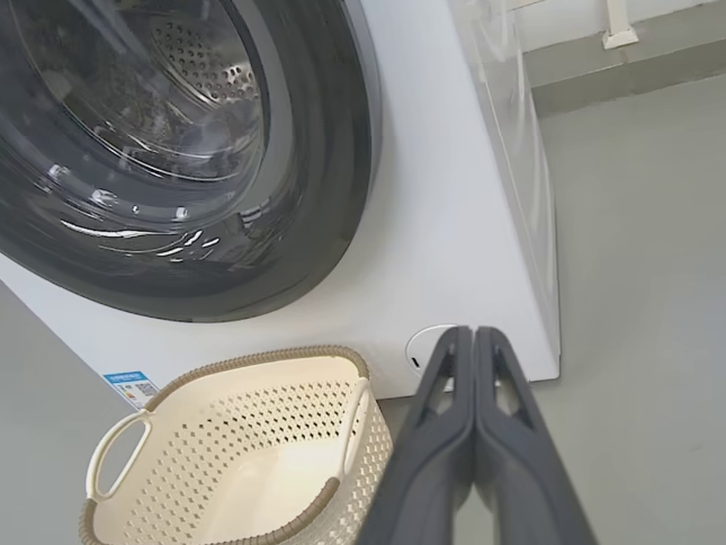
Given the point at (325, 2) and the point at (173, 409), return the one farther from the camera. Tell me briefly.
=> It's the point at (173, 409).
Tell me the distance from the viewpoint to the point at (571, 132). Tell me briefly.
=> 106.6 centimeters from the camera.
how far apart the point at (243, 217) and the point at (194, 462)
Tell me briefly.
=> Roughly 34.1 centimeters.
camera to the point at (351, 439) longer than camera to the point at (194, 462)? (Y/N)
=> N
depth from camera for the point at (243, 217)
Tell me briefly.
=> I'd estimate 51.3 centimeters.
